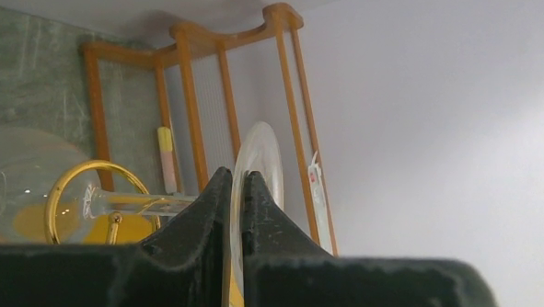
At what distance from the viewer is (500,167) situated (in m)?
0.64

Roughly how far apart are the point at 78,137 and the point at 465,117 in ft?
1.95

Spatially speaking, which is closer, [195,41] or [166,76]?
[195,41]

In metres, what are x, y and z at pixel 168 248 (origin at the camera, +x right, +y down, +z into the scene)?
(-0.020, 0.018, 0.077)

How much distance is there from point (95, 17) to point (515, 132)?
2.164 ft

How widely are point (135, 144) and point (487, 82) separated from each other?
575 millimetres

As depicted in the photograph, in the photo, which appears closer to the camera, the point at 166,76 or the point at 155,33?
the point at 155,33

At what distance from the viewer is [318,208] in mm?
558

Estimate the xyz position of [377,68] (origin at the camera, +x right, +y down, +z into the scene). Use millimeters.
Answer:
(181, -147, 680)

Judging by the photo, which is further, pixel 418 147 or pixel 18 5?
pixel 418 147

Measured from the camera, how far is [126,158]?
62.8cm

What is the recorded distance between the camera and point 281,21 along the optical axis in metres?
0.56

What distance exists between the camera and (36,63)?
19.83 inches

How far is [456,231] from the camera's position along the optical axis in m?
0.67

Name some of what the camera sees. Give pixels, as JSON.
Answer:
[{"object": "rack", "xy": [64, 184]}]

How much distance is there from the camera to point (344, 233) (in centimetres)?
72.9

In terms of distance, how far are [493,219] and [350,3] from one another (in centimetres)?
42.7

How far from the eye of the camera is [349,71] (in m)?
0.69
